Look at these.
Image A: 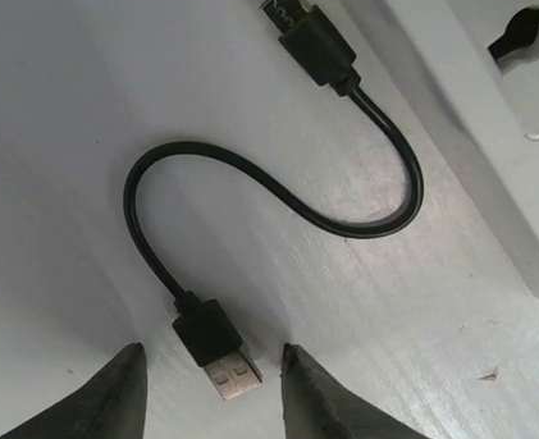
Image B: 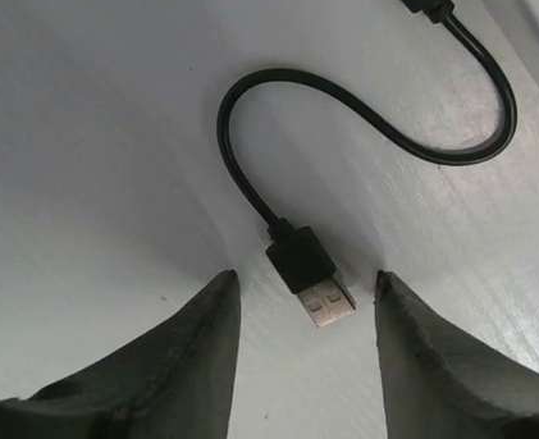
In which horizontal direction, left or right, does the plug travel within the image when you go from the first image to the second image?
right
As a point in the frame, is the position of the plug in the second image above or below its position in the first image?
above
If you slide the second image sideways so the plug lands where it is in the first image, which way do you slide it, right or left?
left
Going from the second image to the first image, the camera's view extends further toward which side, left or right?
right
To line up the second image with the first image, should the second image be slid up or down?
down
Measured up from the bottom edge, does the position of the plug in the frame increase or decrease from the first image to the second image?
increase
